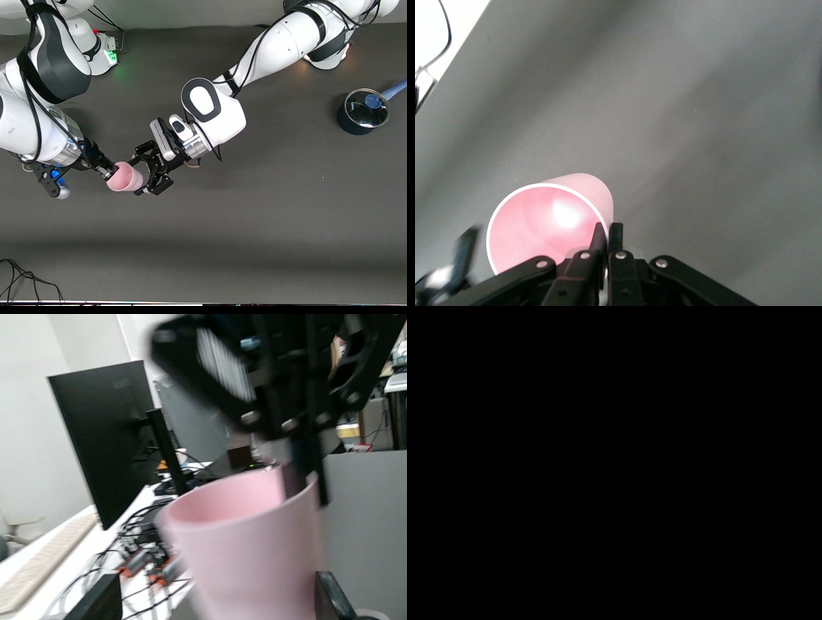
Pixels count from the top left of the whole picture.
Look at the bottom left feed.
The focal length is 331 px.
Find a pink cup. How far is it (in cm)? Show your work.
Location: (245, 576)
Endpoints: (186, 571), (318, 566)
Size in the image = √((318 - 186)² + (571 - 566)²) = 132 px
Actual size ≈ 6.4 cm
Depth = focal length × actual size / size in the image = 331 × 6.4 / 132 = 16.0 cm
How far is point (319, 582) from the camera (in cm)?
14.0
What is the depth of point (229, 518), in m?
0.21
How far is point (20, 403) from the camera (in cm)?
208.4
